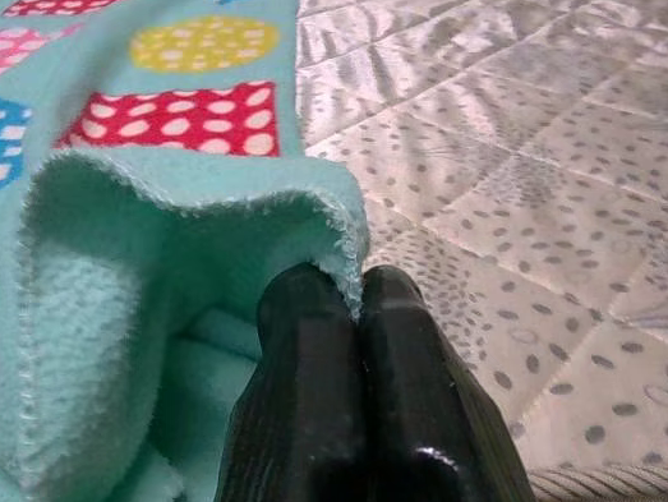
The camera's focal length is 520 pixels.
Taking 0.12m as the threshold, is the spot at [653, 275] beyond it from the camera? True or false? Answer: True
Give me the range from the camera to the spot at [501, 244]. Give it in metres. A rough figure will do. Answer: Around 0.27m
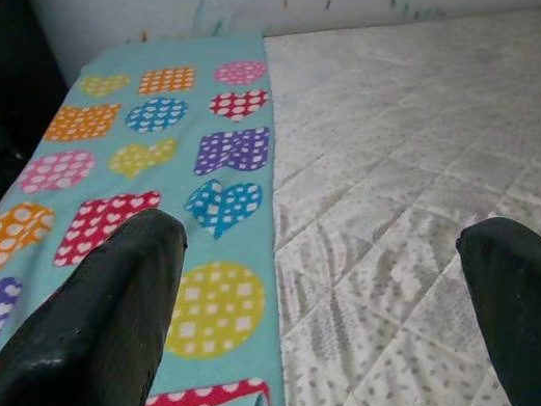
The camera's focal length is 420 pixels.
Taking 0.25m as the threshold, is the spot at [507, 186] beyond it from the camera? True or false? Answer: True
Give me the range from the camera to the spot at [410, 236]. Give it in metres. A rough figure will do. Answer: Around 0.57m
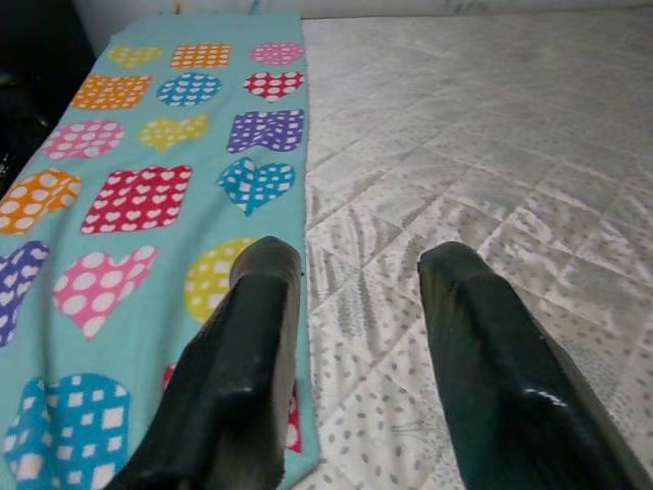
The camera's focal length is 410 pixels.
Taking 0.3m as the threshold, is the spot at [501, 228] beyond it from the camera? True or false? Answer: True
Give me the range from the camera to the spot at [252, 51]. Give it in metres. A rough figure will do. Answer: Around 0.97m
